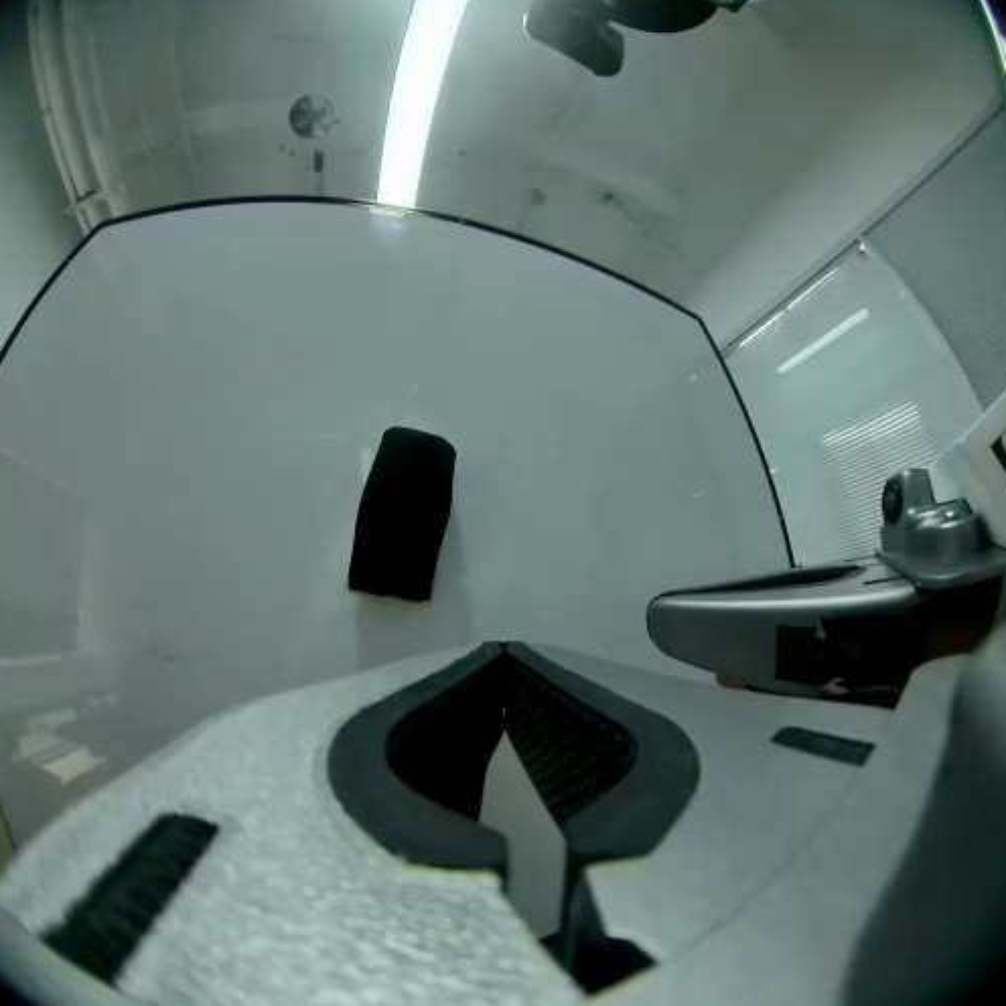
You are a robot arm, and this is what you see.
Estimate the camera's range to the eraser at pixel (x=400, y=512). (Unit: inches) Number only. 7.6
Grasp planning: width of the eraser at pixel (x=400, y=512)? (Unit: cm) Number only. 5.9
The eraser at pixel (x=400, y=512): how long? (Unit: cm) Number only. 11.3
